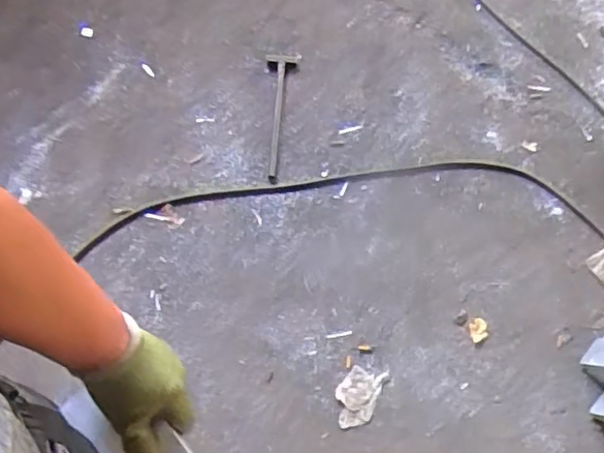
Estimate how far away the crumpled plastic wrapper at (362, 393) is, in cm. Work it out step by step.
Opposite edges: (368, 369), (342, 429)
Real size ≈ 14.5 cm
Size in pixels = sqrt((368 - 342)^2 + (429 - 369)^2) = 65 px
Focal length ≈ 630 px
Depth = focal length * real size / size in pixels = 630 * 14.5 / 65 = 140.5 cm
